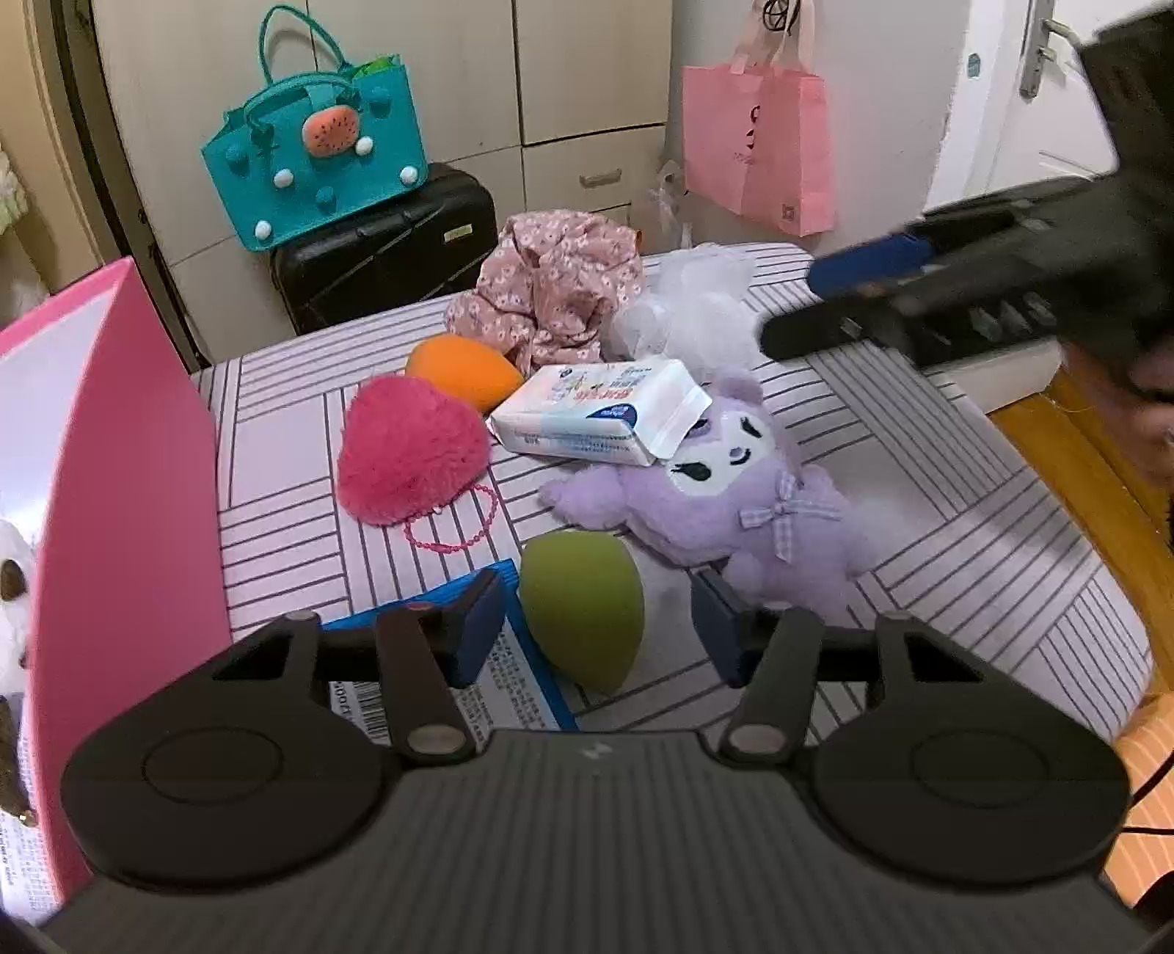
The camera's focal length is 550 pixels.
**Question:** To pick up the green teardrop sponge at (580,591), how wide is it across, in centimeters? Return JSON.
**Answer:** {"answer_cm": 3.7}

**Question:** Work out which of the teal bag at (320,147) and the green teardrop sponge at (580,591) is closer to the camera. Return JSON.
**Answer:** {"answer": "green teardrop sponge"}

